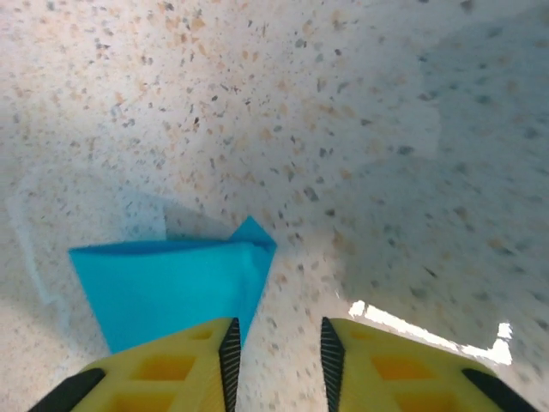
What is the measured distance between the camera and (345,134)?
8.7 cm

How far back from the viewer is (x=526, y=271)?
0.077 m

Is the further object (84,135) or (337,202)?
(84,135)

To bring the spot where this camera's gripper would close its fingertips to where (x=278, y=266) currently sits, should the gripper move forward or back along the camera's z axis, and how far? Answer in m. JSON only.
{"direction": "forward", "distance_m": 0.019}

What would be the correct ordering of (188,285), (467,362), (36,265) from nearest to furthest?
(467,362) → (188,285) → (36,265)

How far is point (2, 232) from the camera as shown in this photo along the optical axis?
0.209 meters

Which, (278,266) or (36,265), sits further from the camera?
(36,265)

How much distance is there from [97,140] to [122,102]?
2.4 cm

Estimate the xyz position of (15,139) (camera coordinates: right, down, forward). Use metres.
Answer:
(-0.131, -0.035, 0.167)

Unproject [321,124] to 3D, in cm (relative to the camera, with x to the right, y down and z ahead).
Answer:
(1.2, -2.3, 9.0)

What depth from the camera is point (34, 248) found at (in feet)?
0.635

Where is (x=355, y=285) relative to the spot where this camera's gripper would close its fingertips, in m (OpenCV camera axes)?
(0.022, -0.012, 0.007)

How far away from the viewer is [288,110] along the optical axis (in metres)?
0.093

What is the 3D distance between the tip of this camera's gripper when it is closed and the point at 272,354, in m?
0.039

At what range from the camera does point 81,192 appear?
0.501ft

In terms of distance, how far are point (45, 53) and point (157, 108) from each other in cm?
6.3

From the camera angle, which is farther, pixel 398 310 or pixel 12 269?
pixel 12 269

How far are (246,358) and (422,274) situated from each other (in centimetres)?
8.0

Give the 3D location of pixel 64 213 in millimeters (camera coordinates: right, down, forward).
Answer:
(-105, 2, 166)

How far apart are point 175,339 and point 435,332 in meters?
0.069

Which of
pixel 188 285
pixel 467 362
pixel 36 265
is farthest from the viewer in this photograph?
pixel 36 265

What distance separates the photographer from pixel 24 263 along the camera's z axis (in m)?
0.207

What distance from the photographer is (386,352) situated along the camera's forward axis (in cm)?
7.0

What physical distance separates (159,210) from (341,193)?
0.245 ft

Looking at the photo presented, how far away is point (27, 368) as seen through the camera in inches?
10.48

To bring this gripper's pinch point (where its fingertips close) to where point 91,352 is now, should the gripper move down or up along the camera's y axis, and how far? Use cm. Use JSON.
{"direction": "down", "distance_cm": 5.2}

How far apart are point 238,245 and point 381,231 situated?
0.154 ft
